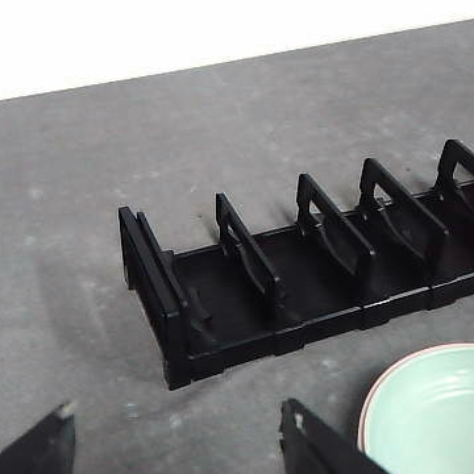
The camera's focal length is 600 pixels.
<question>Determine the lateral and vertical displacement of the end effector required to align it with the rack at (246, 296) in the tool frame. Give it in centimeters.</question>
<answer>It's 5.3 cm right and 11.4 cm down.</answer>
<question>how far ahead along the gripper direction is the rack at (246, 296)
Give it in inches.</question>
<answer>I'd say 13.5 in.</answer>
